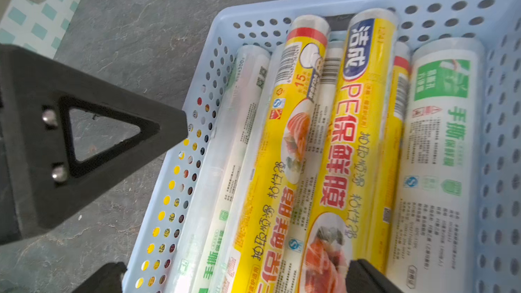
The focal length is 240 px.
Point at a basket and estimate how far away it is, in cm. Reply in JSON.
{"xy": [494, 7], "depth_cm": 17.2}
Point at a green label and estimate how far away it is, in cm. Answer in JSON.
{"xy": [442, 79], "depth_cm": 18.6}
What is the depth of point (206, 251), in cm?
23.2
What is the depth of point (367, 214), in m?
0.164
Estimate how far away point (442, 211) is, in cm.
16.1
